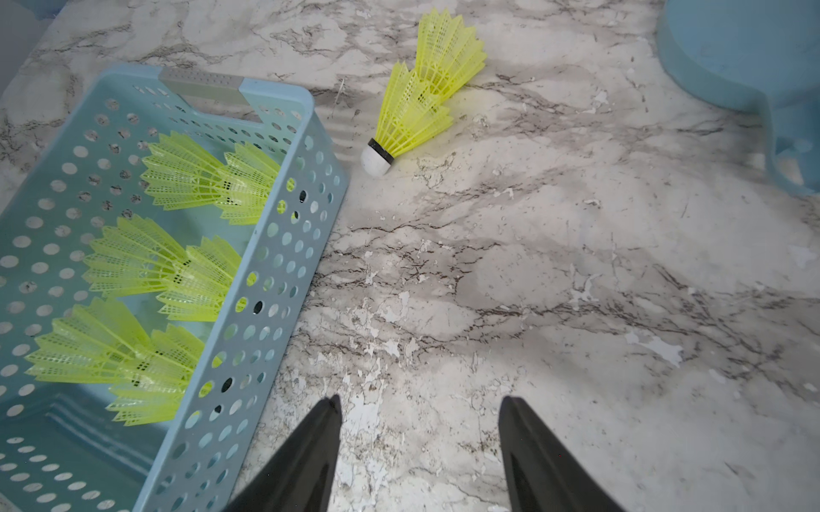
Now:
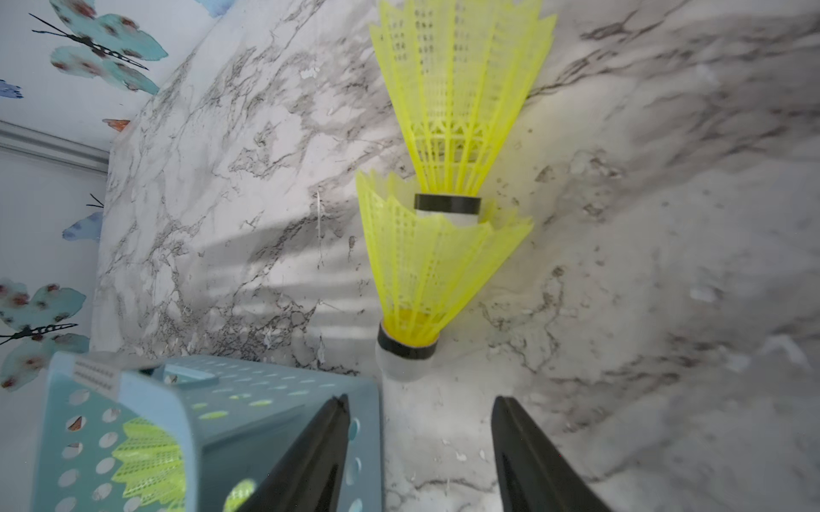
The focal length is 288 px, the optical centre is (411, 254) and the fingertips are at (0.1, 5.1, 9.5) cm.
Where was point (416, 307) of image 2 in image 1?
[398, 126]
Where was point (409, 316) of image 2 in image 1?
[392, 131]
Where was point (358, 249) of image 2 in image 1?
[360, 116]
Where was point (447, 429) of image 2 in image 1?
[380, 206]
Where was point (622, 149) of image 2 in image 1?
[492, 119]
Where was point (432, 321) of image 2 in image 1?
[399, 141]
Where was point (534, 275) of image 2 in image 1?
[444, 153]
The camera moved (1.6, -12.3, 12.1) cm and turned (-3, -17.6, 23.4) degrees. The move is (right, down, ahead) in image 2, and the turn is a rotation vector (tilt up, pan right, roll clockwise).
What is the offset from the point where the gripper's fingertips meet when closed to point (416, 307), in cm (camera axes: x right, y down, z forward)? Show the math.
Same point in image 1: (398, 126)
Lens distortion: small, but non-square pixels can throw off triangulation
Depth: about 9.9 cm
Right of the camera = (x - centre x) * depth / focal length = (416 - 411) * 9.9 / 288 = 0.2 cm
Down from the camera = (y - centre y) * depth / focal length = (307 - 254) * 9.9 / 288 = 1.8 cm
Offset = (right, down, depth) - fingertips = (0.2, 1.8, 9.9) - (0.1, 5.1, 9.5) = (0.1, -3.3, 0.4) cm
Between the fingers? no
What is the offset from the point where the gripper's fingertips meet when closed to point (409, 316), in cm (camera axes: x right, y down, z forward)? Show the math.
Same point in image 1: (392, 131)
Lens distortion: small, but non-square pixels can throw off triangulation
Depth: about 10.3 cm
Right of the camera = (x - centre x) * depth / focal length = (409 - 411) * 10.3 / 288 = -0.1 cm
Down from the camera = (y - centre y) * depth / focal length = (316 - 254) * 10.3 / 288 = 2.2 cm
Offset = (right, down, depth) - fingertips = (-0.1, 2.2, 10.3) - (0.1, 5.1, 9.5) = (-0.2, -2.9, 0.8) cm
Between the fingers? no
